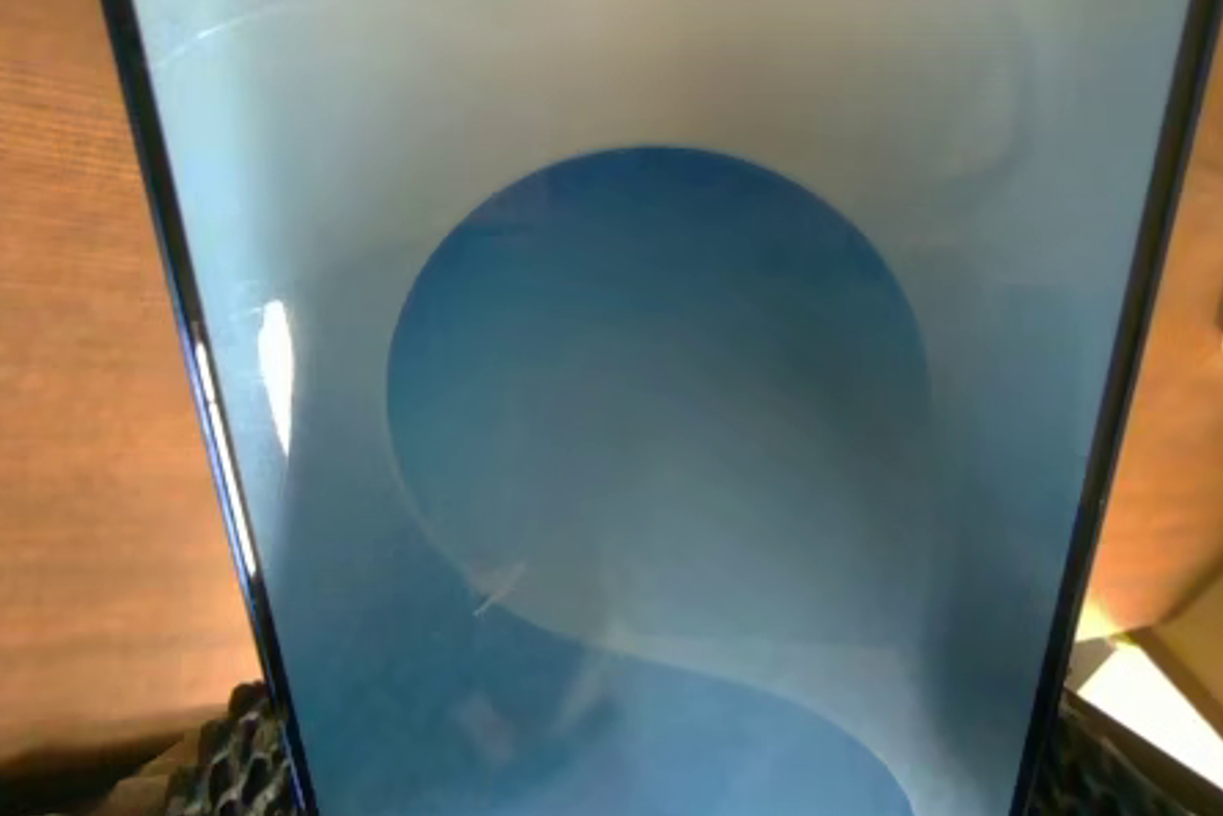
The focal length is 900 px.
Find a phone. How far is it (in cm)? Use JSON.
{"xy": [663, 215], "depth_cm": 6.8}
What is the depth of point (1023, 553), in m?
0.08
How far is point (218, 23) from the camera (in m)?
0.06
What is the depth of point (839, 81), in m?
0.06
